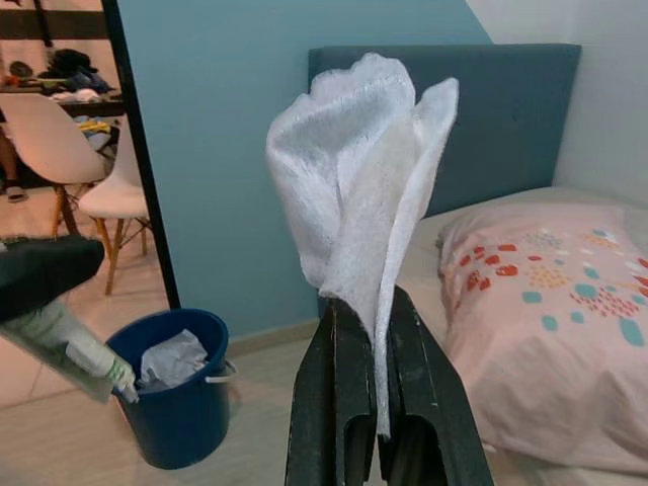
depth at the white tissue at pixel x=359, y=183: 4.0 inches
camera depth of the point at x=446, y=94: 4.3 inches
the point at x=347, y=81 camera range: 4.6 inches
the point at x=209, y=405 camera depth: 37.9 inches
distance between the white tissue at pixel x=359, y=183 and the point at x=166, y=338: 44.9 inches
the point at x=166, y=338 depth: 43.8 inches
depth at the point at x=449, y=238: 35.4 inches
the point at x=578, y=401 depth from viewpoint: 19.5 inches
